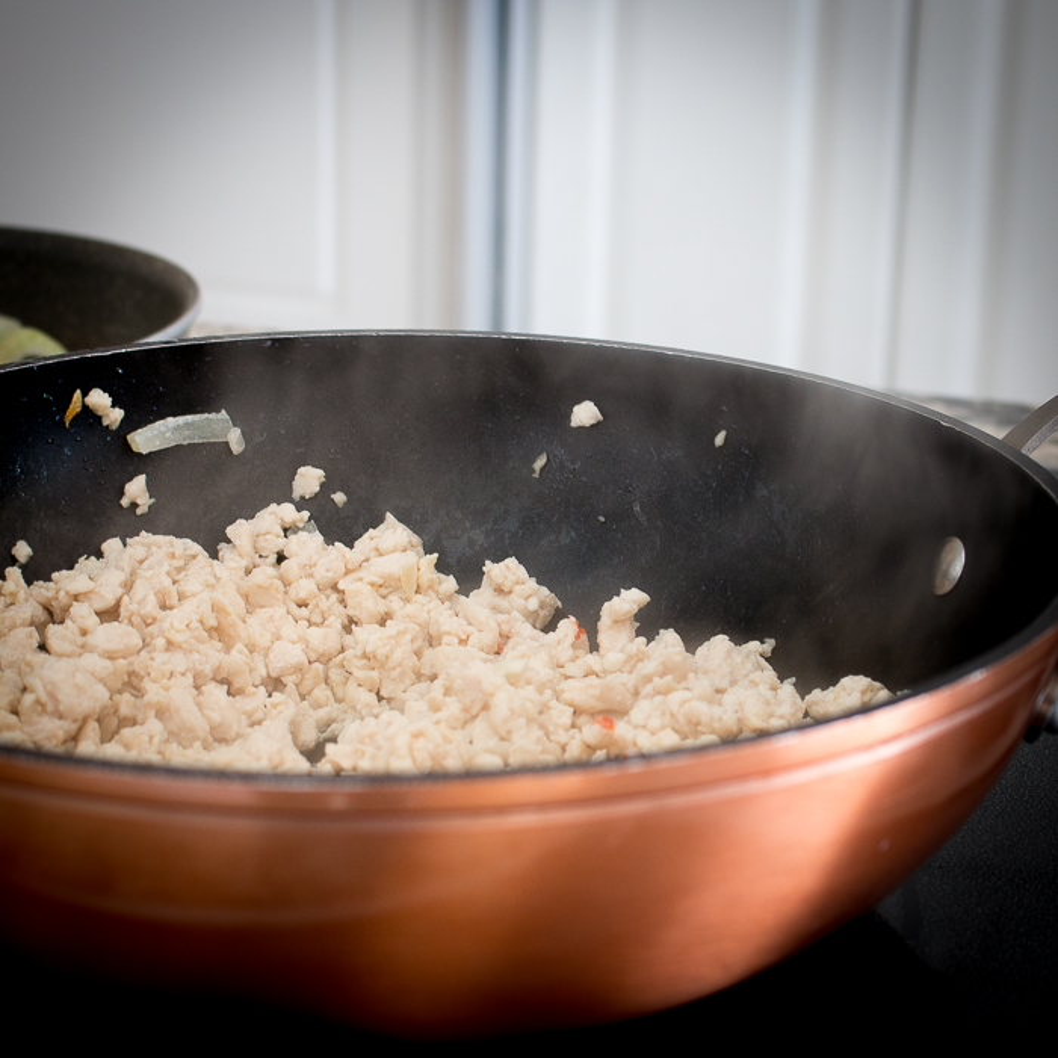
Query: The cooked onion piece at (182,433) is how far from the camera? Use inches. Reply in plain English.
Result: The depth of the cooked onion piece at (182,433) is 18.0 inches.
Query: Edge to edge, how wide is the cooked onion piece at (182,433)? Use inches. Reply in plain English.
Result: Width-wise, the cooked onion piece at (182,433) comes in at 0.3 inches.
Query: Okay, and how long is the cooked onion piece at (182,433)? Use inches. Reply in plain English.
Result: At its longest, the cooked onion piece at (182,433) measures roughly 1.2 inches.
